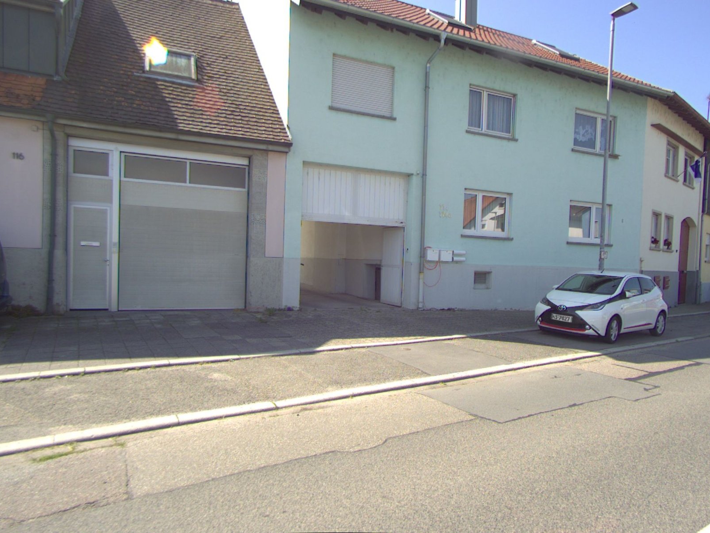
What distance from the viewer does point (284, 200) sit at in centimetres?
1053

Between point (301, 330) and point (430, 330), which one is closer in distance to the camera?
point (301, 330)

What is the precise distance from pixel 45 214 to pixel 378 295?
27.8ft

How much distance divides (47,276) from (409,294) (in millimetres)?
8422

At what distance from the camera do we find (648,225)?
1730cm

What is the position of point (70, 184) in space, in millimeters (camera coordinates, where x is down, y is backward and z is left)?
(-1648, -9066, 6012)

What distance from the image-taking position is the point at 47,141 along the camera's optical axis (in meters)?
8.48

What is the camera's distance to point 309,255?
17679mm

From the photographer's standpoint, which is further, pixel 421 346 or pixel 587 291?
pixel 587 291

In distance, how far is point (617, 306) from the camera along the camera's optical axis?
9.54m

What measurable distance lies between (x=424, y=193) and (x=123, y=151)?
751 cm

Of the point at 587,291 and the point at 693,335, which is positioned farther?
the point at 693,335

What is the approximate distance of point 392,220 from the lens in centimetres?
1212

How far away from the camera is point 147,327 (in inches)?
297

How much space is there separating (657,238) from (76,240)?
19.8m

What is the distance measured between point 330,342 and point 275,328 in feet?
4.42

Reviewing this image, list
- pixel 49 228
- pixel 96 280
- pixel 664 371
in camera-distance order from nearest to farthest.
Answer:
pixel 664 371 → pixel 49 228 → pixel 96 280

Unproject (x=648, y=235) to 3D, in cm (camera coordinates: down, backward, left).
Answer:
(-115, -1726, -1134)

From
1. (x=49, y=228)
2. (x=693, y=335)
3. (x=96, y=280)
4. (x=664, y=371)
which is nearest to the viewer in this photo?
(x=664, y=371)

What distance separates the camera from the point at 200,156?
10.1 metres

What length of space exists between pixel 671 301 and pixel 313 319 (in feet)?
55.2

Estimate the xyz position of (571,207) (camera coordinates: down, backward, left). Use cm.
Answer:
(-195, -1527, -744)

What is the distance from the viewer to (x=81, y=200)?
30.1ft
